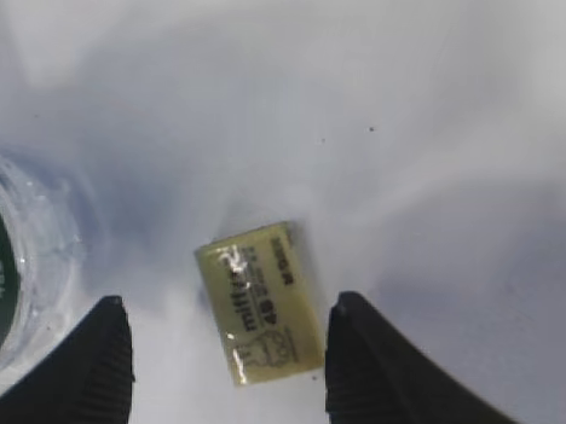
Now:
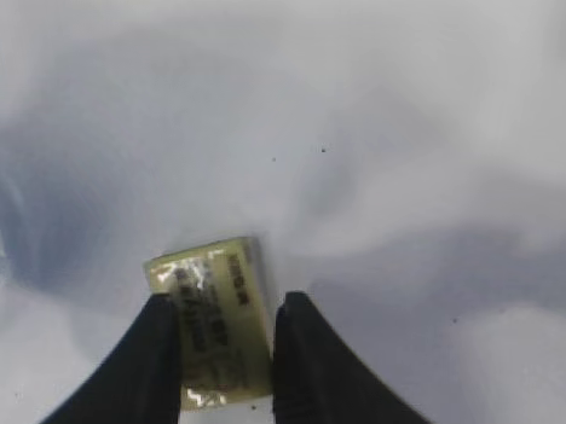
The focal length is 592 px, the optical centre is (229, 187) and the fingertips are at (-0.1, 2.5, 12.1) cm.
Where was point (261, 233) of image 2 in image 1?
[305, 216]
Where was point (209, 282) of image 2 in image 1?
[255, 265]
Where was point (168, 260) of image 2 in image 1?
[216, 247]
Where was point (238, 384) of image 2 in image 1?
[289, 359]
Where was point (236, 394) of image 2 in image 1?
[288, 368]
